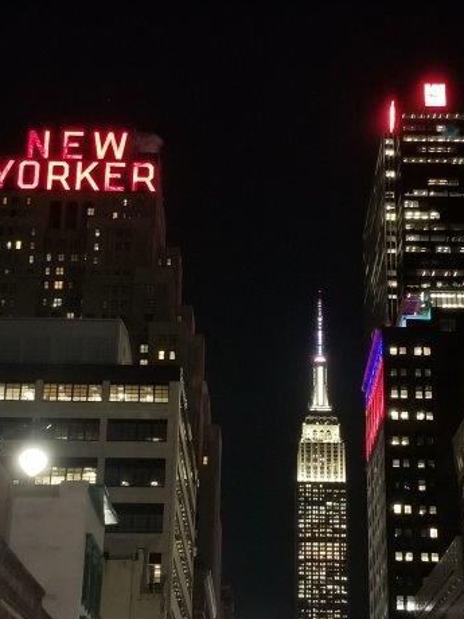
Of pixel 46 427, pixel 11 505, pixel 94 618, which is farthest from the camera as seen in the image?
pixel 94 618

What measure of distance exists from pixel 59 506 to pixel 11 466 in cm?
327

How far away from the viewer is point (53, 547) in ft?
182

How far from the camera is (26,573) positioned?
4203cm

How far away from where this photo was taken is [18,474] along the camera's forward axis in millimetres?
67573

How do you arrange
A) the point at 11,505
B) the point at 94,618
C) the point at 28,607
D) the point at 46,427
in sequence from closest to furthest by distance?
1. the point at 46,427
2. the point at 28,607
3. the point at 11,505
4. the point at 94,618

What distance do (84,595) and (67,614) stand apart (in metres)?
2.27

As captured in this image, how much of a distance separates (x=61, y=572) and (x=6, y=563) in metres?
17.2

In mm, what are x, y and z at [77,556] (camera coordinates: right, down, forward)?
(-7679, 12256, 55560)

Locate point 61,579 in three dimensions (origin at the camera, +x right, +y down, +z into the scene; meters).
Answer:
(-8.37, 13.22, 54.84)

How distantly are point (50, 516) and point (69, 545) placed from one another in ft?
5.79

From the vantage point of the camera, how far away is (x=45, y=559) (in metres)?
54.9

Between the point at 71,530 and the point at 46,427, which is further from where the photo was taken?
the point at 71,530

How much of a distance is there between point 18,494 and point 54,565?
166 inches

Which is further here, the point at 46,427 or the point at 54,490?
the point at 54,490

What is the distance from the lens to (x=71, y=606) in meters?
54.3

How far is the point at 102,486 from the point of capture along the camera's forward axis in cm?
6341

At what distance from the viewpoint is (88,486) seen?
57.7 meters

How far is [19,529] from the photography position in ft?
182

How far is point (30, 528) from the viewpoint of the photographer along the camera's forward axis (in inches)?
2185

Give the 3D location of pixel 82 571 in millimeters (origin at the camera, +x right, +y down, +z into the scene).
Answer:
(-7408, 12983, 55528)

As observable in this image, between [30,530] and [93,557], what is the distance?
530cm
